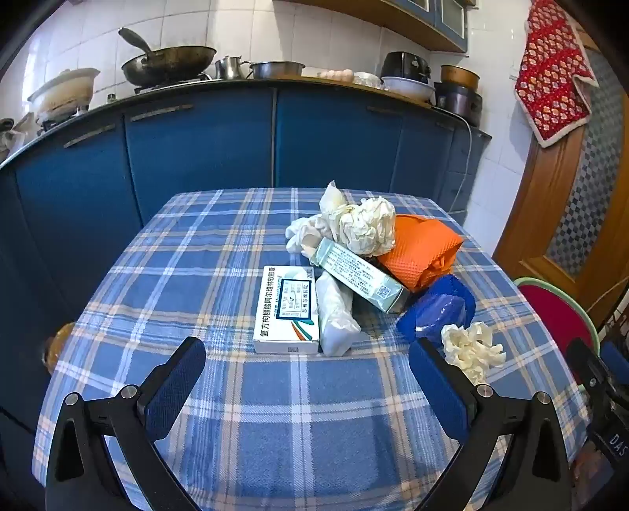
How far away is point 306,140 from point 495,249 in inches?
48.98

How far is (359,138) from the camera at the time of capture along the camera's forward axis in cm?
67.3

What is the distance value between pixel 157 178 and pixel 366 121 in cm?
62.1

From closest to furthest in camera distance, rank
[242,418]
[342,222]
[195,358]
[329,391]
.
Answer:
[195,358]
[242,418]
[329,391]
[342,222]

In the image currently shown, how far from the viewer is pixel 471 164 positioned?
1029 mm

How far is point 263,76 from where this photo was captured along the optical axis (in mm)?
645

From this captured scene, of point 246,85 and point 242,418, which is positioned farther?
point 246,85

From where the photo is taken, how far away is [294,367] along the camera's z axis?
0.561ft

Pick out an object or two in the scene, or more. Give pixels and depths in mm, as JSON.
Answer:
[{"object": "orange cloth", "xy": [423, 247], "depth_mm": 203}, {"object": "blue plaid tablecloth", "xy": [196, 275], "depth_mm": 247}, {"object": "white medicine box", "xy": [286, 310], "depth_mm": 194}, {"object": "long pale green box", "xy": [359, 275], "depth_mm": 191}, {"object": "blue cloth", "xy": [440, 306], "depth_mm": 172}, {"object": "rolled white tissue", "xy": [335, 318], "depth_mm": 172}]

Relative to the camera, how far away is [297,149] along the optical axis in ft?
2.011

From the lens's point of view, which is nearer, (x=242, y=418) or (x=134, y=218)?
(x=242, y=418)

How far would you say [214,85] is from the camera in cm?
41.1

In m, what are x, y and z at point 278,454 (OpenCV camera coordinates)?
(-0.019, 0.117, 0.119)

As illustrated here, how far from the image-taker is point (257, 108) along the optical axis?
0.496 m

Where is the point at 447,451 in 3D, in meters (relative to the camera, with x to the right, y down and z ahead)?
(0.097, 0.128, 0.113)

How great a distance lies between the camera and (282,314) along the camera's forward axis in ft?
0.625

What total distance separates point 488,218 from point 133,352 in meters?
1.614

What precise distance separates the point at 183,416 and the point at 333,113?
28.64 inches
